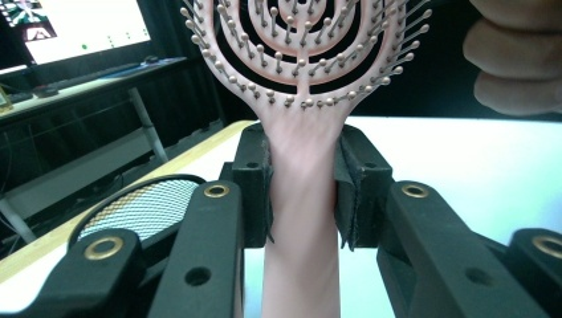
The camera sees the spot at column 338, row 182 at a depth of 9 cm.
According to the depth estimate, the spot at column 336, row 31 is 9 cm from the camera.
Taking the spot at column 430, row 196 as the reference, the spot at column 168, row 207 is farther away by 15 cm.
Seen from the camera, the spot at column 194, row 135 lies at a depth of 232 cm.
